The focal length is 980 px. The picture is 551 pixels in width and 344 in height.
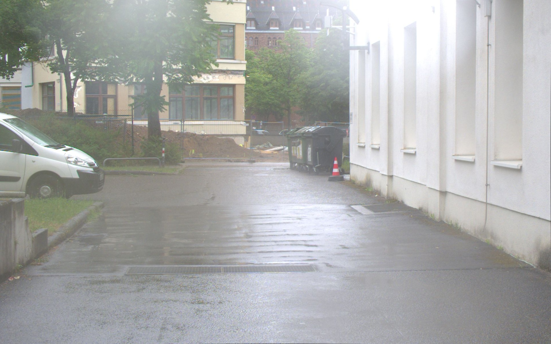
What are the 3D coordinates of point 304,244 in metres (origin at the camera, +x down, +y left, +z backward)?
(1.02, -0.42, -13.41)

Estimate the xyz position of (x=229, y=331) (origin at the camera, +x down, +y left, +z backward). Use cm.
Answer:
(125, 34, -754)

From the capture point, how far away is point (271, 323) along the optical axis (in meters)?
7.97

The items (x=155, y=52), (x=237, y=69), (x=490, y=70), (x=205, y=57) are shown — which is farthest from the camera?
(x=237, y=69)

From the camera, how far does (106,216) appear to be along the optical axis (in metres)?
17.0

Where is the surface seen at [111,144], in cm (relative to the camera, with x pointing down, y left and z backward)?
(-85, 591, -3575)

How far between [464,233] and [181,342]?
7.62 metres

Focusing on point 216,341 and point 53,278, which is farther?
point 53,278

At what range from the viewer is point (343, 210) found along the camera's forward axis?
17592 mm

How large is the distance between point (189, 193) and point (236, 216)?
5.21m

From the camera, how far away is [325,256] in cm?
1211

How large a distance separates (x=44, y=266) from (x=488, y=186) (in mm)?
5772

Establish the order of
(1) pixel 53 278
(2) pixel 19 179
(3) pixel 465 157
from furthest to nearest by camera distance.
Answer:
1. (2) pixel 19 179
2. (3) pixel 465 157
3. (1) pixel 53 278

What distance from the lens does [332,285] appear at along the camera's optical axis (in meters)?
10.1

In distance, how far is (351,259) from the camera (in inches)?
466

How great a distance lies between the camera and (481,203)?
13379 millimetres

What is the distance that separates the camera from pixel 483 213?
13157mm

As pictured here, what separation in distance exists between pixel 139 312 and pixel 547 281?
13.8 ft

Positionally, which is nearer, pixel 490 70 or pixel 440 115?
pixel 490 70

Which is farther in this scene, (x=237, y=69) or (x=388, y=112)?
(x=237, y=69)

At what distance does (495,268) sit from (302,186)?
1308 centimetres

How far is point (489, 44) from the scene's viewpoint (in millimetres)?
12877

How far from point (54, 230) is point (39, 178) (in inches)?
221
